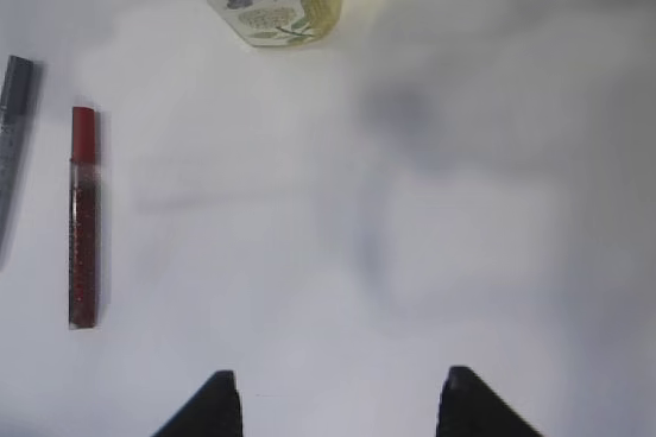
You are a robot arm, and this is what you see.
> Which way should you move, and how far in each direction, so you point directly at the bottle at (264, 23) in m? Reply in plain English.
That's 0.031 m to the left and 0.061 m up.
> What depth does the camera see the bottle at (264, 23) at in m? Reply in plain English.
Maybe 0.289 m.
